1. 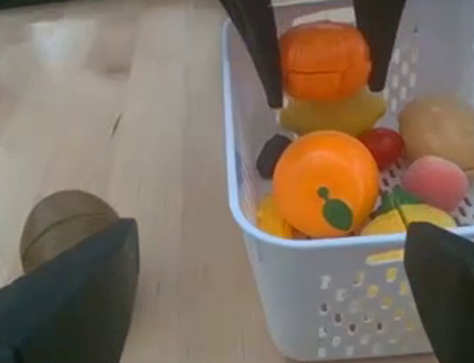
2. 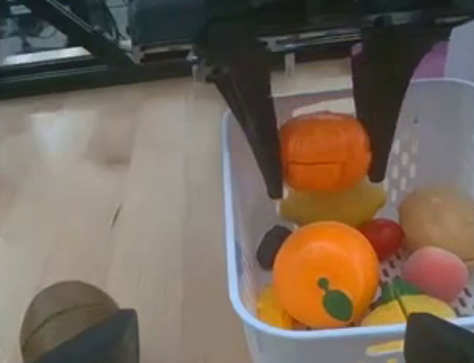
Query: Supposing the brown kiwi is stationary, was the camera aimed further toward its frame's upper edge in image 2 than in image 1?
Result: Yes
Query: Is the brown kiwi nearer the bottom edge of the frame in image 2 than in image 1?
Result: Yes
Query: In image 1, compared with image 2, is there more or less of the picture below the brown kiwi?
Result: More
